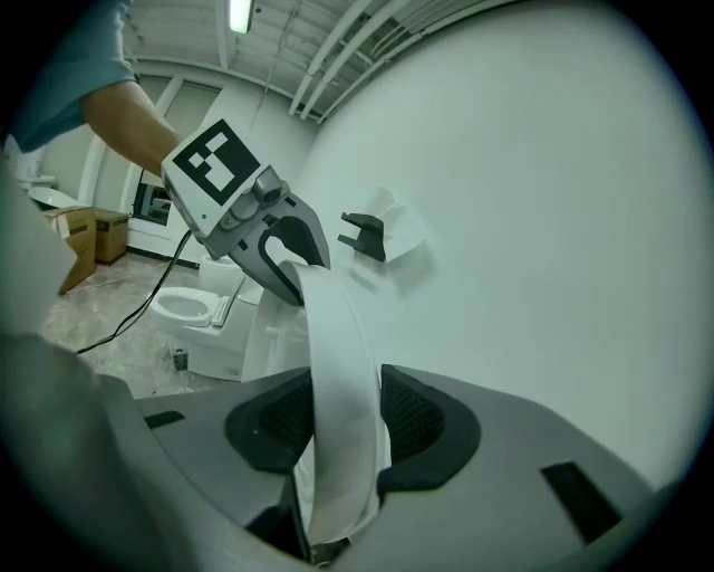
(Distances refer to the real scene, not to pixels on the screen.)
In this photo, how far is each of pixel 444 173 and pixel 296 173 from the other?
230.6cm

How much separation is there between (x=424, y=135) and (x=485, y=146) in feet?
0.750

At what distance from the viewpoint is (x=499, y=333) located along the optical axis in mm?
215

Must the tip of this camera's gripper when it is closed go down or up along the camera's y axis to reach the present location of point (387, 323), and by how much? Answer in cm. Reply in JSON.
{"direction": "down", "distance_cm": 4.5}

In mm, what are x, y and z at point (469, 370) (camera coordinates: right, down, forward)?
(199, 149, 239)

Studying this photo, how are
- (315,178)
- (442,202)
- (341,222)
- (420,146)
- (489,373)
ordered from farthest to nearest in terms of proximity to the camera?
1. (315,178)
2. (341,222)
3. (420,146)
4. (442,202)
5. (489,373)

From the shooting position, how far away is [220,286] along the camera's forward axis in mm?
1400

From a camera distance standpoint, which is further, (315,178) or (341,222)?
(315,178)

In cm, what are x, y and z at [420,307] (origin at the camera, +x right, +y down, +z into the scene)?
(14.4, 5.2, 34.8)

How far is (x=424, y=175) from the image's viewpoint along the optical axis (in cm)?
39.2

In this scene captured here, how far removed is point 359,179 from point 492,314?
0.695 metres

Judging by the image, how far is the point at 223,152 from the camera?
9.2cm

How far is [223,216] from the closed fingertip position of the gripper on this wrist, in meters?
0.155

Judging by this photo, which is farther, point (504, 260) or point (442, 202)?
point (442, 202)

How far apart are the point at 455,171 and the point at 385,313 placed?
1.271 feet

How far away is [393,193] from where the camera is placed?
0.446 m

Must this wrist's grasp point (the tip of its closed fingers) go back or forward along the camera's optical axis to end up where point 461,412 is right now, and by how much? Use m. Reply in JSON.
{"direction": "back", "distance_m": 0.058}

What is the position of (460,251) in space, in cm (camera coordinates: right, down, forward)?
(21.0, -6.2, 29.7)

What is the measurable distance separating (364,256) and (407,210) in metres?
0.196

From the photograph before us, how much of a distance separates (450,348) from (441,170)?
41.2cm

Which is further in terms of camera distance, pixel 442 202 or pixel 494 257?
pixel 442 202

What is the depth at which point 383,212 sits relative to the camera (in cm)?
43.4

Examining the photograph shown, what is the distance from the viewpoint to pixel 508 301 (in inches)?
8.41

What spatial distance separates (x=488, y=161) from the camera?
0.836 ft

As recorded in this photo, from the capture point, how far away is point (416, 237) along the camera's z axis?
0.377 metres

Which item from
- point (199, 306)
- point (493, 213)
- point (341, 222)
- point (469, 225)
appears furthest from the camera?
point (199, 306)

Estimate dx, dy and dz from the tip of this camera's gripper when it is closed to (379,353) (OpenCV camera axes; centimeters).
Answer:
(7.5, 12.3, 30.0)
